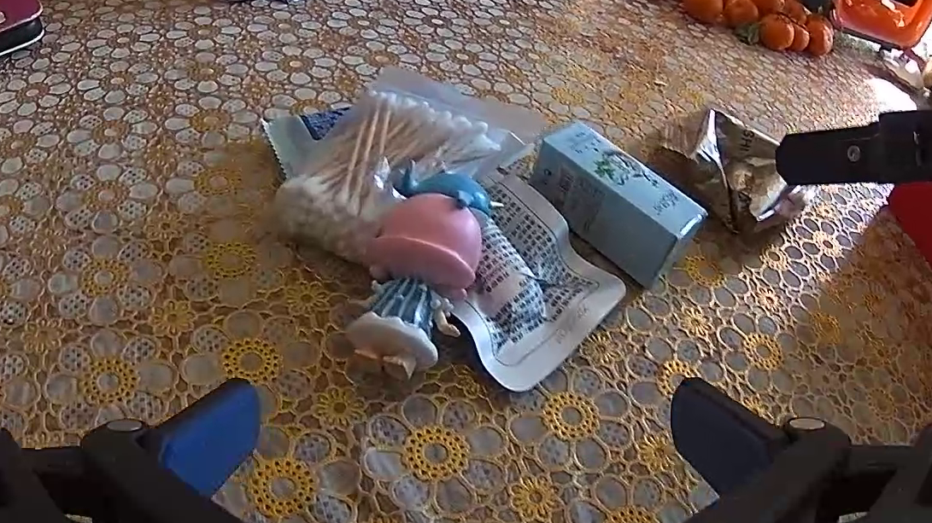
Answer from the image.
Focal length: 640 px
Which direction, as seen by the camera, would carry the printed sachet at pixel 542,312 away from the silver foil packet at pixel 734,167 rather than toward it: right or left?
left
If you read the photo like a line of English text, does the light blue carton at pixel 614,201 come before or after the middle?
after
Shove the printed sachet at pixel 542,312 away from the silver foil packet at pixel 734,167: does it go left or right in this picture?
left
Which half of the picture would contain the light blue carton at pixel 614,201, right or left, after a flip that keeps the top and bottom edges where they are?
left
